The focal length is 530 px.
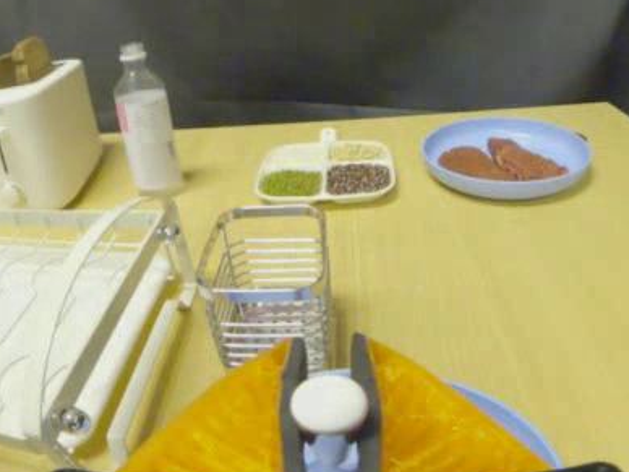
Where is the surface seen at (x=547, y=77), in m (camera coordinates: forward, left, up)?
(0.831, -0.413, 0.307)

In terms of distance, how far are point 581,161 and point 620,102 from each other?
410 millimetres

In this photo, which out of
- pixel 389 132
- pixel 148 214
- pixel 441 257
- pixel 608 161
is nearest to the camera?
pixel 148 214

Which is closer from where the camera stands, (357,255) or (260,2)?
(357,255)

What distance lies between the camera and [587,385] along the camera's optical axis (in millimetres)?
317

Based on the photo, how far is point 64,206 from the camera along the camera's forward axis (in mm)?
623

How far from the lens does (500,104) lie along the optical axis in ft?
2.892

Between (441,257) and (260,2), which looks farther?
(260,2)

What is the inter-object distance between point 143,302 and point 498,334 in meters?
0.280

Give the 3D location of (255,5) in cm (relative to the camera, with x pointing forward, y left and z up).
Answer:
(84.9, 10.9, 46.0)

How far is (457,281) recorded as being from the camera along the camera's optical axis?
44.9cm

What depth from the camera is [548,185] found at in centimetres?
52.5

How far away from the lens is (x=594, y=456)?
26.4cm

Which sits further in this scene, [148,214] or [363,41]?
[363,41]

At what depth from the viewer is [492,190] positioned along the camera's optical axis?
545mm

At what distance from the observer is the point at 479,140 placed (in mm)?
672

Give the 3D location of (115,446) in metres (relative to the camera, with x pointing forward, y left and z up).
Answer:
(0.291, 0.121, -0.156)

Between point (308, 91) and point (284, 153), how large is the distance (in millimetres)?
282

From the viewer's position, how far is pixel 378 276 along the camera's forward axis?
0.472 m

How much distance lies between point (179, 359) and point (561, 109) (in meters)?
0.722

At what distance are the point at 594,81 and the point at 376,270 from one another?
0.655 m

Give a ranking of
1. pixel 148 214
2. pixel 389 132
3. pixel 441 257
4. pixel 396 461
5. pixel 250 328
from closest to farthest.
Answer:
pixel 396 461 → pixel 250 328 → pixel 148 214 → pixel 441 257 → pixel 389 132

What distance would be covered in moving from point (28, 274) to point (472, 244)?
441 mm
